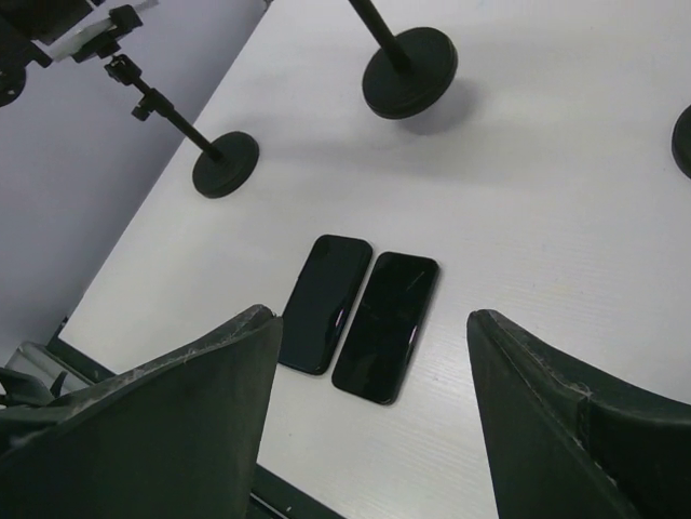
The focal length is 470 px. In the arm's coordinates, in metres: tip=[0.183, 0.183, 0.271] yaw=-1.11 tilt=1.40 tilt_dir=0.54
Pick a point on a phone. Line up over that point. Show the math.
Phone: pixel (368, 373)
Going straight down, the gripper lands at: (519, 435)
Error right in the picture ~ -0.130 m
Error up in the picture ~ 0.062 m
Picture right, in the arm's axes = (cos(yaw), sin(yaw)) = (cos(-1.11), sin(-1.11)) = (0.445, -0.896)
Picture up, in the arm's axes = (-sin(yaw), cos(yaw)) = (0.896, 0.445)
Move = error right * picture right + error up * picture up = -0.130 * (0.445, -0.896) + 0.062 * (0.896, 0.445) = (-0.002, 0.144) m
Goal = tip + move = (0.183, 0.183) + (-0.002, 0.144) = (0.181, 0.327) m
Length of the move = sqrt((-0.002)**2 + 0.144**2) = 0.144 m
Already lined up (within 0.02 m)? 0.144 >= 0.02, so no
